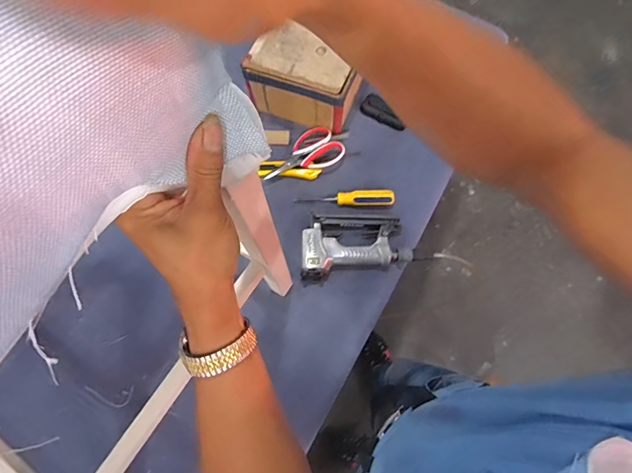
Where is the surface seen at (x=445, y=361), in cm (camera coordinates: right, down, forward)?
(47.0, 45.6, 143.3)

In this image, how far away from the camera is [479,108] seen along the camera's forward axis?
0.832ft

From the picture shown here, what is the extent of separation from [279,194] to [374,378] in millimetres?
840

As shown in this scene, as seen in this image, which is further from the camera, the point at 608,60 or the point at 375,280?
the point at 608,60

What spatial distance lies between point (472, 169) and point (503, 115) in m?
0.05

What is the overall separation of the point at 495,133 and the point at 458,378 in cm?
52.1

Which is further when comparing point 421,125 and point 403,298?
point 403,298

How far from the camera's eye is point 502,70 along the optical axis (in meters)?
0.25

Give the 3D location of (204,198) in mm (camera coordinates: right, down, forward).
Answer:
(-73, -25, 258)

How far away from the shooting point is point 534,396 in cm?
31.5

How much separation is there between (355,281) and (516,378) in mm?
1001

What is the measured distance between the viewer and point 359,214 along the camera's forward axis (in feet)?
2.57

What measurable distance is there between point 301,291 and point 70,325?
0.41 m

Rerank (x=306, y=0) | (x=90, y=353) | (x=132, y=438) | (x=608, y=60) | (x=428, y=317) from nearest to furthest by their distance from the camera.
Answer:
(x=306, y=0) → (x=132, y=438) → (x=90, y=353) → (x=428, y=317) → (x=608, y=60)

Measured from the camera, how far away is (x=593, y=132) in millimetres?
270

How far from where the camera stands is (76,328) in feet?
2.28

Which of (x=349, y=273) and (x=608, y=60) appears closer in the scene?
(x=349, y=273)

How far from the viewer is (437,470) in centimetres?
35.7

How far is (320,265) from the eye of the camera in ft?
2.40

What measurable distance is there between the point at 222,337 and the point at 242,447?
8.4 cm

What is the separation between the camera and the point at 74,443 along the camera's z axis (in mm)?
666

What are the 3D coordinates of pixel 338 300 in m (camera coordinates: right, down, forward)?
(0.043, 0.125, 0.763)

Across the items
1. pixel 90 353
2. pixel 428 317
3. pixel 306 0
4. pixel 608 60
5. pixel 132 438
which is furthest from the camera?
pixel 608 60
